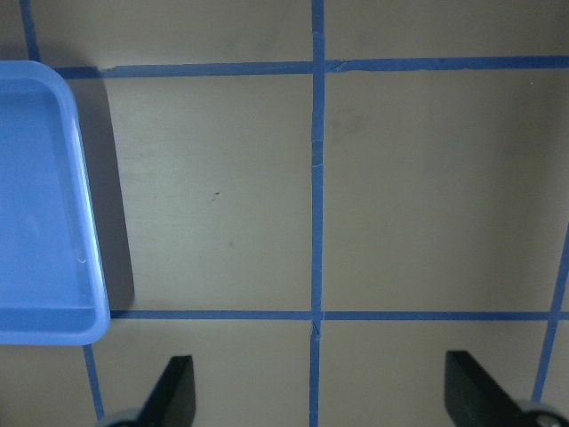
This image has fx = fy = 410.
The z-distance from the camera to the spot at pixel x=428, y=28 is 34 centimeters.
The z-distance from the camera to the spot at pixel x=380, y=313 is 42 centimeters.
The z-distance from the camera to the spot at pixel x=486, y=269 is 40 centimeters.
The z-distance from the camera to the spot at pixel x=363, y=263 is 40 centimeters.
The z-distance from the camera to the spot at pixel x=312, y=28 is 34 centimeters.
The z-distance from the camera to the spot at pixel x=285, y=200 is 39 centimeters.
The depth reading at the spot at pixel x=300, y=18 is 34 centimeters.
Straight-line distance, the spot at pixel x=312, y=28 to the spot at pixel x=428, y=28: 10 centimeters.
